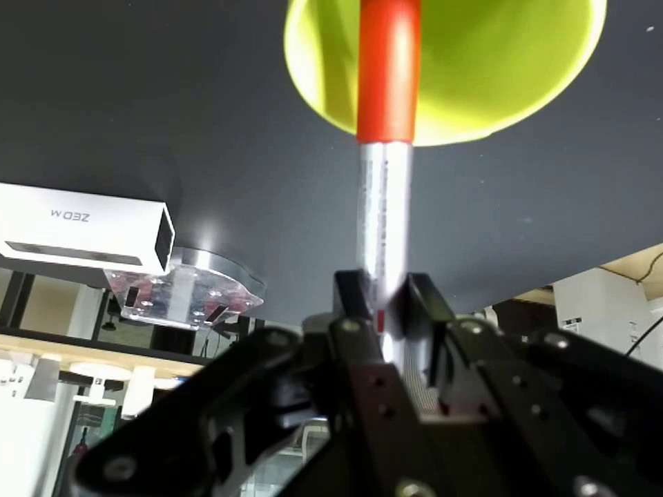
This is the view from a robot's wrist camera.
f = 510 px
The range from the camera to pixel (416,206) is 42 cm.
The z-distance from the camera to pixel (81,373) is 162 cm.
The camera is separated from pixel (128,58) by 28 cm.
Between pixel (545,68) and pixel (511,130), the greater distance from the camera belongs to pixel (511,130).
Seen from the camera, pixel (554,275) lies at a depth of 52 cm.
